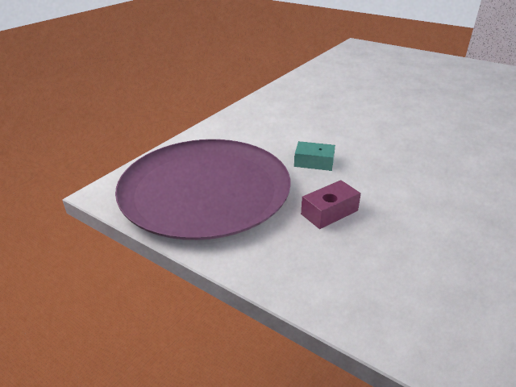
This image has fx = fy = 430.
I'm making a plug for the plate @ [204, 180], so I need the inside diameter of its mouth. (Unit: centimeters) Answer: 25.9 cm.
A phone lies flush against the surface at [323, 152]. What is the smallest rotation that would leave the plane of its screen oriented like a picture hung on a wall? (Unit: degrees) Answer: 88 deg.
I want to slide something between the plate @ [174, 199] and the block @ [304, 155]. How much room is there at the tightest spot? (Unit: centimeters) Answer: 2.8 cm.
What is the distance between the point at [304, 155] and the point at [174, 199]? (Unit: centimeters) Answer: 22.4 cm.
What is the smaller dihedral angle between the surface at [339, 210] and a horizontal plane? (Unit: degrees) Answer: 90 deg.
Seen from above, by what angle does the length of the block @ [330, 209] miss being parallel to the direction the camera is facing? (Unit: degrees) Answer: 56 deg.
